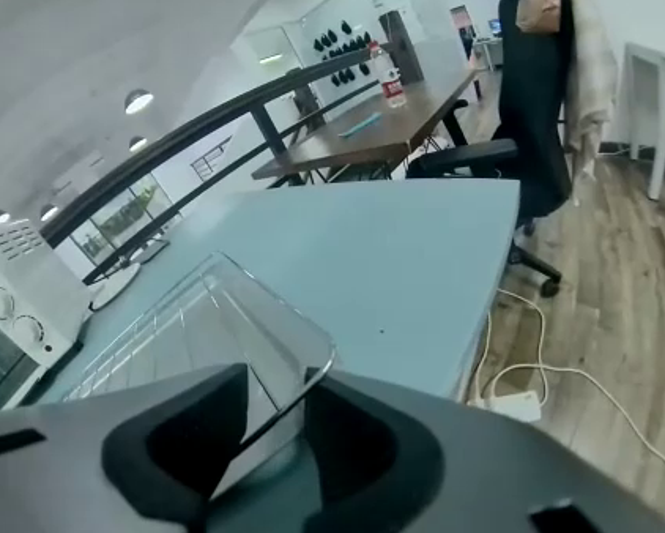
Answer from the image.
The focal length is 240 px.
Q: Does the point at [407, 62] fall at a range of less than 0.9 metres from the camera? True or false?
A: False.
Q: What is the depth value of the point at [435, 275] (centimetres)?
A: It's about 14.7 centimetres away.
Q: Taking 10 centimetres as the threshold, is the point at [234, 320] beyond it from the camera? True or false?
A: True.
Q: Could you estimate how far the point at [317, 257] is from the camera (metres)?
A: Depth: 0.206 metres.
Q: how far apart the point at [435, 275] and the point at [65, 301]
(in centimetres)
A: They're about 55.2 centimetres apart.
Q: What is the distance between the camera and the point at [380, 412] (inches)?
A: The depth is 2.8 inches.
